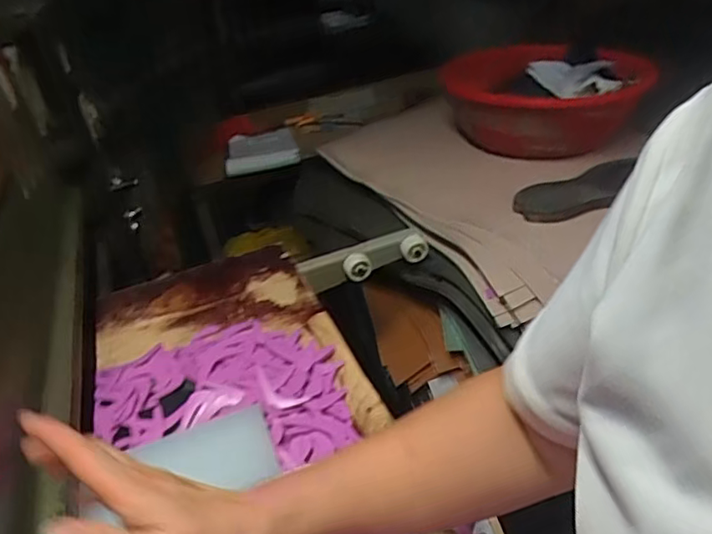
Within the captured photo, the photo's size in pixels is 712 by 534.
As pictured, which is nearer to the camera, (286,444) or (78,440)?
(78,440)

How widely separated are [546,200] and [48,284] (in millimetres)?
755

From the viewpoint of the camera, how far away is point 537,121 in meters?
0.982

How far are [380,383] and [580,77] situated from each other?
651 millimetres

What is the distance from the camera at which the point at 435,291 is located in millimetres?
937

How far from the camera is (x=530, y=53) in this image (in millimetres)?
1186

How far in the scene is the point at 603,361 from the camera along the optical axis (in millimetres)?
241

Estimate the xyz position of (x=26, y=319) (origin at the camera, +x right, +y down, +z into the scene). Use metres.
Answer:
(-0.410, 0.066, 0.713)

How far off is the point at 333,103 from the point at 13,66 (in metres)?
1.150

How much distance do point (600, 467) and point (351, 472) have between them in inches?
6.31

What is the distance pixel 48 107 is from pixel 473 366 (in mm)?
847

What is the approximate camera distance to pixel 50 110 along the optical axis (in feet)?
3.240

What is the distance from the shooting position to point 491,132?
1053 mm

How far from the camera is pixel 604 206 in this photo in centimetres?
92.7

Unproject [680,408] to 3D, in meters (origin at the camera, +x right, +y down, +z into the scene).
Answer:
(0.126, 0.055, 0.222)

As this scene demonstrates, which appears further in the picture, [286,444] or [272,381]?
[272,381]

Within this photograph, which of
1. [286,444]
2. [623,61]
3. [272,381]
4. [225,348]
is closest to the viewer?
[286,444]

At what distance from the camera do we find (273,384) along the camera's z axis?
0.630 meters

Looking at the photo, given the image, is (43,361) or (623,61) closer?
(43,361)

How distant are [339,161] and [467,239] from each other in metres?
0.392

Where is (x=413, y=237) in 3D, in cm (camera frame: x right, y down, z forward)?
(9.5, -4.9, 94.8)

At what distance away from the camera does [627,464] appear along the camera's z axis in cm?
23.5

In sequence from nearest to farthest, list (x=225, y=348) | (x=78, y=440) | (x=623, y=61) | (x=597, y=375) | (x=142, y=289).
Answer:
1. (x=597, y=375)
2. (x=78, y=440)
3. (x=225, y=348)
4. (x=142, y=289)
5. (x=623, y=61)
